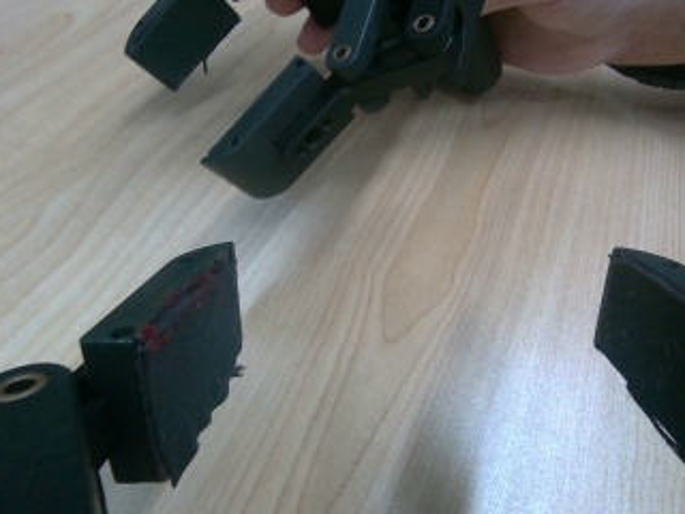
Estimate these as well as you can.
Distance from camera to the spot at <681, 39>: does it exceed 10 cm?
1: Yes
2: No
1
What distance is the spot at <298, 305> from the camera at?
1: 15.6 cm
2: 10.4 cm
1
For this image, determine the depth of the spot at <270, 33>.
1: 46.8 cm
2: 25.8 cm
2
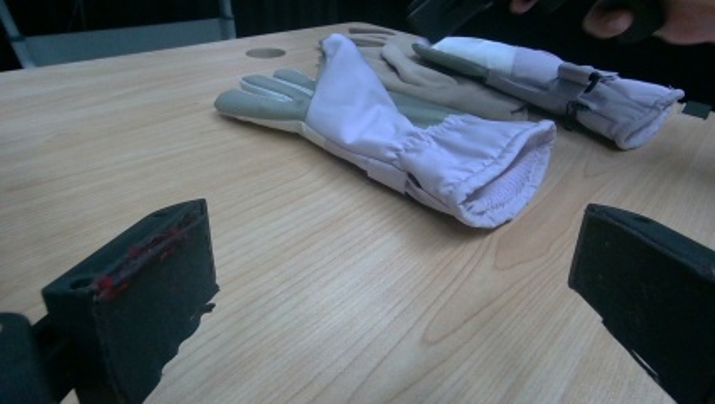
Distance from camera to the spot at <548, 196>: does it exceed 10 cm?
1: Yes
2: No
1
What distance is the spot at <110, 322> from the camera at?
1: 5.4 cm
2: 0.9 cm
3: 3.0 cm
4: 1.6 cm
1
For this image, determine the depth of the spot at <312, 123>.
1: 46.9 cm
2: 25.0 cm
2
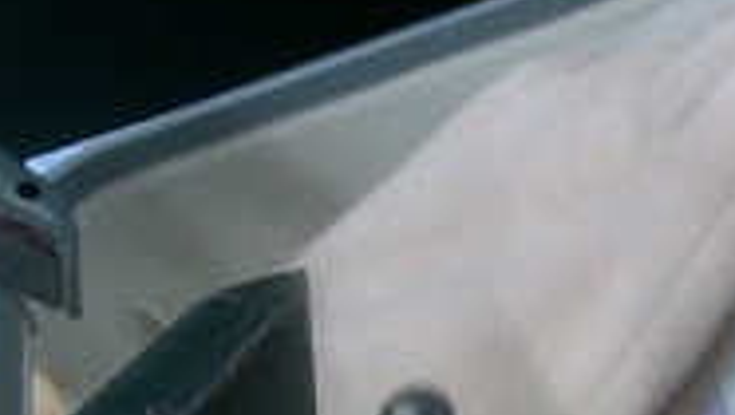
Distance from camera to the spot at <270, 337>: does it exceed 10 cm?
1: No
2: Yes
1
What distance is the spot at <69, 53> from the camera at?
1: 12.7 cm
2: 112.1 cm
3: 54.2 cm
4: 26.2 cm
2
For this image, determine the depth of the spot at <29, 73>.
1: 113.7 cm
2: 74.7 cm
1
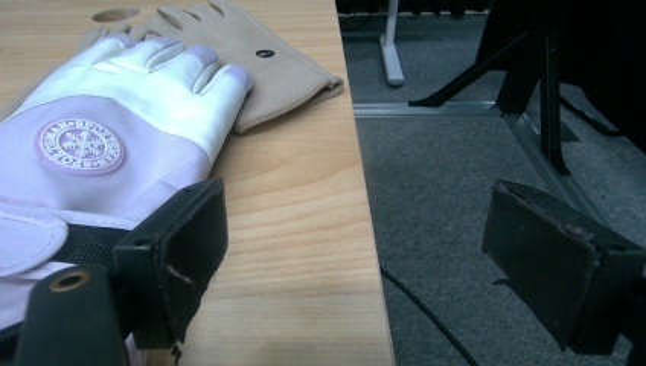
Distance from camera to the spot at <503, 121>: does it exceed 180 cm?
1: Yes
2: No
2
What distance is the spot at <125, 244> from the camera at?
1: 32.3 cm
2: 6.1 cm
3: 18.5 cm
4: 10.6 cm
2
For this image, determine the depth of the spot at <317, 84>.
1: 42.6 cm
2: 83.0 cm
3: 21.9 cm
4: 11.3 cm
3
